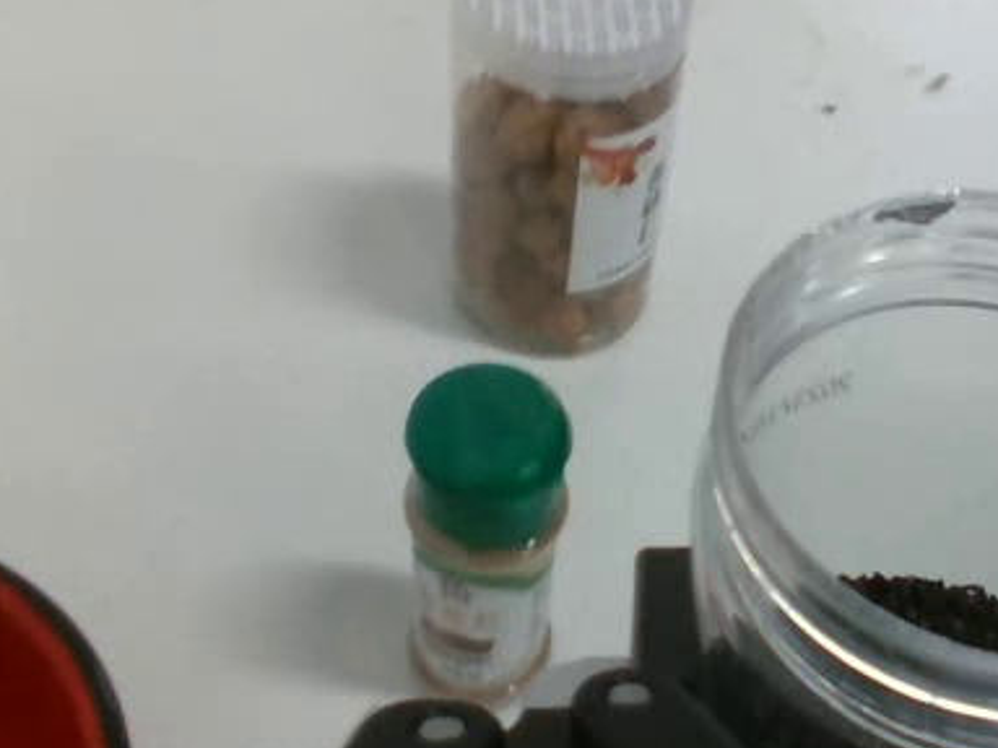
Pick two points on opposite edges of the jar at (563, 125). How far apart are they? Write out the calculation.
Real size: about 6.2 cm
Edges: (456, 125), (671, 125)
Size in pixels = 671 - 456 = 215 px
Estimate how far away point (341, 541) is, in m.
0.438
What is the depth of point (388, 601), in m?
0.429
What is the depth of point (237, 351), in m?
0.475
